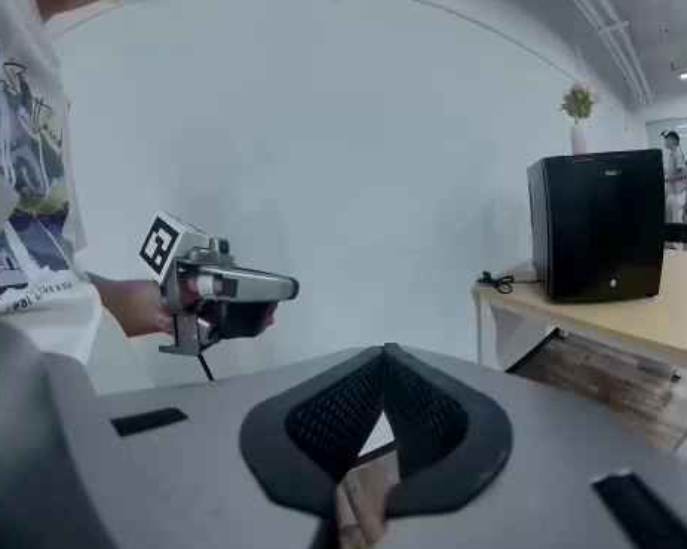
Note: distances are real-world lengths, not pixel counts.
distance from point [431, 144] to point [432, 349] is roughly 84.3 centimetres
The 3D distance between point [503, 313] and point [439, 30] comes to 146.9 centimetres.
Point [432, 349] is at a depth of 89.9 centimetres.
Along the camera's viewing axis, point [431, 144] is 71.5 centimetres out.
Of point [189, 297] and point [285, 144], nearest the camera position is point [189, 297].
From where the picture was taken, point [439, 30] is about 60.1 centimetres away.
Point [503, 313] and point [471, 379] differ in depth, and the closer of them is point [471, 379].
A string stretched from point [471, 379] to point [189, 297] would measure 25.1 centimetres.
